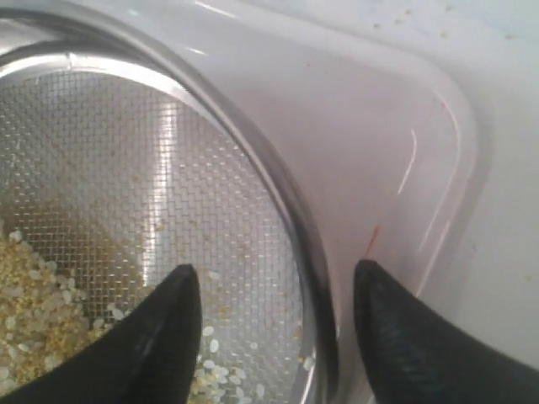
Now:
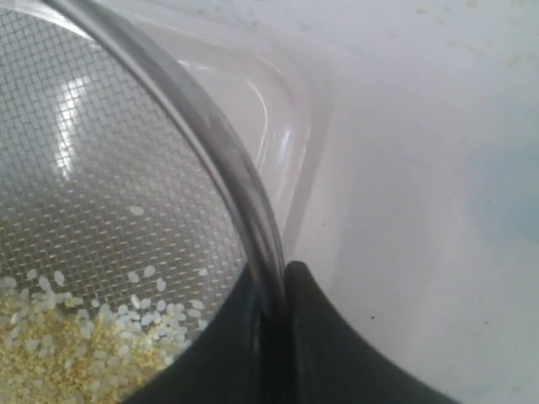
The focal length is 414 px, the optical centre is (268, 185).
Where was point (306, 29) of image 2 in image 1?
[507, 40]
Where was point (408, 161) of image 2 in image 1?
out of view
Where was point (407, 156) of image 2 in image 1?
out of view
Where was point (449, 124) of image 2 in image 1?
out of view
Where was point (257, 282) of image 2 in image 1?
on the gripper
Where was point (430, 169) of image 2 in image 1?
out of view
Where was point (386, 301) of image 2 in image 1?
out of view
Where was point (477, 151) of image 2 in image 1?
out of view
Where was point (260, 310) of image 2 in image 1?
on the gripper
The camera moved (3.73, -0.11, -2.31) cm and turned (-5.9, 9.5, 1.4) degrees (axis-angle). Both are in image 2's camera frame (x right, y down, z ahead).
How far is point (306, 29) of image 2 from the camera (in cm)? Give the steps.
In image 1: (507, 40)
Lens distortion: small
With the camera's turn undone = (507, 40) rotated by (5.9, -9.5, -1.4) degrees = (426, -1)
Parallax in x = 426 - 306 = 120 px
Pixels from centre = 426 - 268 = 158 px
Depth = (focal length · move right - pixels from centre · move ahead) / parallax = (414 · 3.73 - 158 · (-2.31)) / 120 = (1544.22 - (-364.98)) / 120 = 1909.2 / 120 = 15.9 cm
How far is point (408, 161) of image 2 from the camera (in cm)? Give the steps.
In image 1: out of view, so can't triangulate
Depth ≈ 16.6 cm
